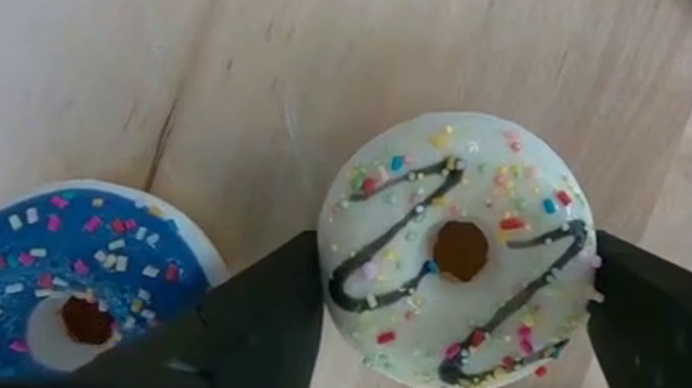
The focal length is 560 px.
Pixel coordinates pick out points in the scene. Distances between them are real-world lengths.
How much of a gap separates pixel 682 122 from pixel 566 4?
0.105 ft

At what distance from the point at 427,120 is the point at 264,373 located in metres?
0.046

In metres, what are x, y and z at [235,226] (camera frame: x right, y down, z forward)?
(-0.021, 0.006, 0.111)

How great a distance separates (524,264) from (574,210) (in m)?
0.012

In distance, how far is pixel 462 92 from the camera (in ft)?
0.338

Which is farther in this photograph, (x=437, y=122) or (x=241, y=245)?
(x=241, y=245)

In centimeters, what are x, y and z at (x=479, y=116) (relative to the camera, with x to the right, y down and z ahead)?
(2.2, -1.3, 9.2)

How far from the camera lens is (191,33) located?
0.345 ft

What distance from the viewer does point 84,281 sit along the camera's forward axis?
9.5cm

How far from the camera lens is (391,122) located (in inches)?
4.14

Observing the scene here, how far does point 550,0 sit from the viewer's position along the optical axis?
0.099 meters

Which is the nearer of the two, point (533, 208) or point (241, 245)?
point (533, 208)

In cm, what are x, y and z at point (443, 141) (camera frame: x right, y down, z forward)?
(1.5, -0.8, 8.8)

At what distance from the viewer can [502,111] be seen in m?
0.103

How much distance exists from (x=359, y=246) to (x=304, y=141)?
26 millimetres

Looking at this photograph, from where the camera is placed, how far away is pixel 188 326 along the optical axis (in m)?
0.071

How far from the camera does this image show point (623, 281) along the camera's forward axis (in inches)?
3.51

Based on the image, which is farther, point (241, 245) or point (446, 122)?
point (241, 245)

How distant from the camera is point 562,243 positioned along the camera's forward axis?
0.288 ft

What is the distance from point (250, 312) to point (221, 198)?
0.040m
